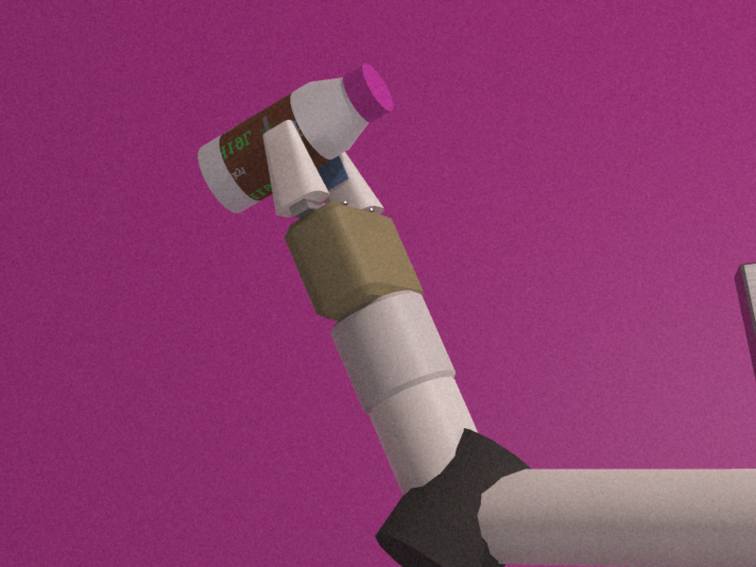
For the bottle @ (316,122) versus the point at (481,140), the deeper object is the point at (481,140).
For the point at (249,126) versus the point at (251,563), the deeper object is the point at (251,563).
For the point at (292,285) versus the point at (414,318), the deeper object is the point at (292,285).
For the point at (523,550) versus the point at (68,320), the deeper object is the point at (68,320).
